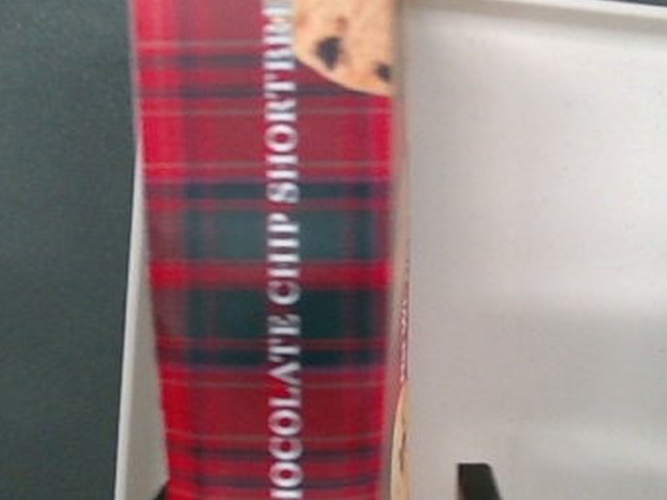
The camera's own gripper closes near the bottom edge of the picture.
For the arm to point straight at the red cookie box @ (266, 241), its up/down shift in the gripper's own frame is 6.3 cm up.
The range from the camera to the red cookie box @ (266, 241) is 10.4 cm.
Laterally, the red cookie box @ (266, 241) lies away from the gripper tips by 0.4 cm left.
